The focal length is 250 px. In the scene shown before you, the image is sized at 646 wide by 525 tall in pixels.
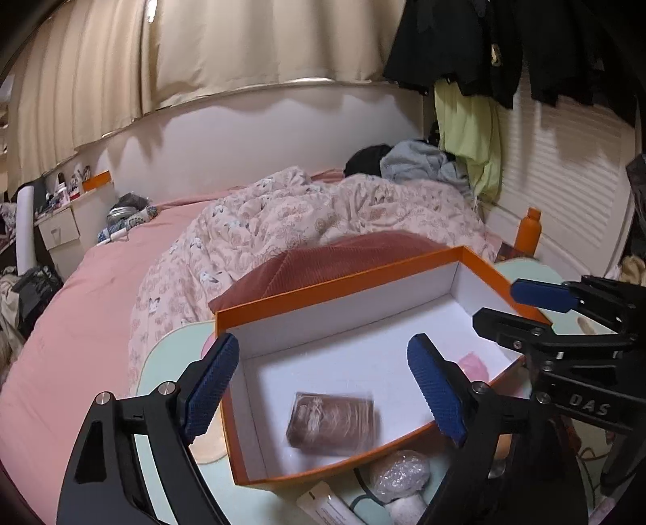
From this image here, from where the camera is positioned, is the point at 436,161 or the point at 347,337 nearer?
the point at 347,337

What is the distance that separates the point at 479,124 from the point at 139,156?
163.0cm

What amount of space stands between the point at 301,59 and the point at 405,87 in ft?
1.746

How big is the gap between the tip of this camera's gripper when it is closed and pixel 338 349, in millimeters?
101

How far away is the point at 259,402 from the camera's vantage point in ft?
0.594

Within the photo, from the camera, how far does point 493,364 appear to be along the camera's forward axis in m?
0.180

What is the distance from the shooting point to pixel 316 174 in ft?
4.008

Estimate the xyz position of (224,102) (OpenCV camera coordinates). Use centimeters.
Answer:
(-47.5, -82.8, 95.4)

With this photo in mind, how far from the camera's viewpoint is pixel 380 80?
0.987 meters

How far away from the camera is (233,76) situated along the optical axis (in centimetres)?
87.1

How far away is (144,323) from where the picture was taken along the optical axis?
0.470 meters

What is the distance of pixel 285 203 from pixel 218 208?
41.6 cm

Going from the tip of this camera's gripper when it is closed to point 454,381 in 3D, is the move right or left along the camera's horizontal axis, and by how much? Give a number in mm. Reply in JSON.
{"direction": "right", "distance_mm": 46}

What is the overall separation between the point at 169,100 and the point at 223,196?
0.634 meters

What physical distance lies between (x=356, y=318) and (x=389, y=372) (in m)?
0.060

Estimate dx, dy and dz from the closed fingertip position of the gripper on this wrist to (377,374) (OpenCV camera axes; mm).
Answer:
(49, 54, 67)

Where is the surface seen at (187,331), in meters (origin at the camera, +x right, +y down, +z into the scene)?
(-0.154, 0.071, 0.253)

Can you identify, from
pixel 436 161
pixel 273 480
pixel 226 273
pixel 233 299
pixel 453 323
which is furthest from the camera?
pixel 436 161

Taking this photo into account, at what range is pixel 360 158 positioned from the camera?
3.786ft

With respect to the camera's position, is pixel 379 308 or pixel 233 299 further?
pixel 233 299

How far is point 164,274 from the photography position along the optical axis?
1.997 feet

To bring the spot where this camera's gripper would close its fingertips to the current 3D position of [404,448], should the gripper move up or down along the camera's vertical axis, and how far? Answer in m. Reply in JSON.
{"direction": "down", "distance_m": 0.072}

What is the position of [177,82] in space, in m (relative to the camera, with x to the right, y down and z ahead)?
(-0.720, -0.947, 0.821)

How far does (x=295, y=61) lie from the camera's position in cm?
87.9

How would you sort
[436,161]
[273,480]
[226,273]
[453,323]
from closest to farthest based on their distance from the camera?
1. [273,480]
2. [453,323]
3. [226,273]
4. [436,161]

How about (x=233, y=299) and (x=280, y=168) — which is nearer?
(x=233, y=299)

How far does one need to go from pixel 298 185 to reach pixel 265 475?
1.004 metres
